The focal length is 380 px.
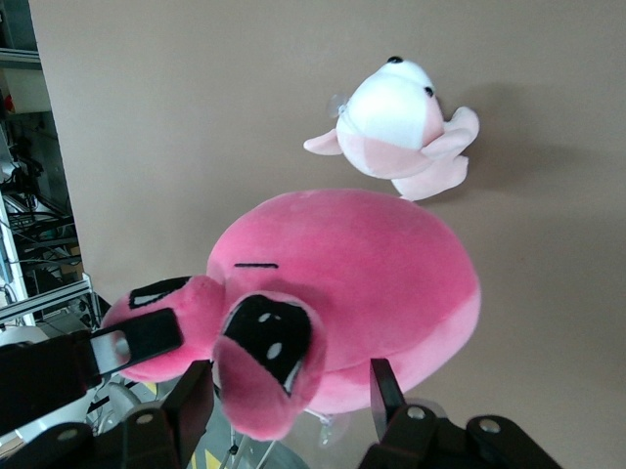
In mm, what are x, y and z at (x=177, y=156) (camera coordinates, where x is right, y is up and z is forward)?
(-303, 174, 828)

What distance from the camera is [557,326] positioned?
0.449m

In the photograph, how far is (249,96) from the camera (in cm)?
64.8

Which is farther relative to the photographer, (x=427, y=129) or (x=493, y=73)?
(x=493, y=73)

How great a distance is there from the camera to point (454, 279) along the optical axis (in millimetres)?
209

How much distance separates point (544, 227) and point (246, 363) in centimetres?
40.8

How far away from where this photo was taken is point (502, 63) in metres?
0.410

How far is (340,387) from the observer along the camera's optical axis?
19.8 cm

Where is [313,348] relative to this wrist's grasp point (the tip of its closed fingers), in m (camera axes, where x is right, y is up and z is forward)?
(0.010, 0.010, 0.002)

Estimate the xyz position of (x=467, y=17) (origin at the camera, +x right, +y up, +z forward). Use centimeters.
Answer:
(16.9, 24.5, 41.8)

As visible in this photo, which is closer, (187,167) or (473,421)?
(473,421)

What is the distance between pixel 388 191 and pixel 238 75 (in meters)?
0.342

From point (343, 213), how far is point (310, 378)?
0.310 ft

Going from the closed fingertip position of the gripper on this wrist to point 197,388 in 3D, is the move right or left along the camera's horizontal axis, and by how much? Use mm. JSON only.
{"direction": "left", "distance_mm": 32}

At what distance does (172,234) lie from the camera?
3.071 ft

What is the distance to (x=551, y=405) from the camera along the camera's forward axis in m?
0.478

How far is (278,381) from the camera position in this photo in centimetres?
14.7

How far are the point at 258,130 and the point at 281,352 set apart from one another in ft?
1.845

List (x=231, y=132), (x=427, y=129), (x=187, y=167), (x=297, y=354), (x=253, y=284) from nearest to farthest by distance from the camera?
(x=297, y=354)
(x=253, y=284)
(x=427, y=129)
(x=231, y=132)
(x=187, y=167)

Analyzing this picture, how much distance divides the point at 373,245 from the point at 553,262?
331 mm

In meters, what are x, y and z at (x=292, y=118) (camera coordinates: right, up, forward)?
(-0.036, 0.188, 0.604)

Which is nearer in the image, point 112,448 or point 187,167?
point 112,448

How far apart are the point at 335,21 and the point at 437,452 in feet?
1.783

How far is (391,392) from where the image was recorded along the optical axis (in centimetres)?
12.6

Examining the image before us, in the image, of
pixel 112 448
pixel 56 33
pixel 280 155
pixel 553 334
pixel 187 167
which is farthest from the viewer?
pixel 56 33

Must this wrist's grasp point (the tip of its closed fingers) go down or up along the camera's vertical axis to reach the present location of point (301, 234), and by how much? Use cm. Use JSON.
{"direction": "up", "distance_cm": 6.1}

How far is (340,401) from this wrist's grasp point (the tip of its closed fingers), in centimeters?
5.0
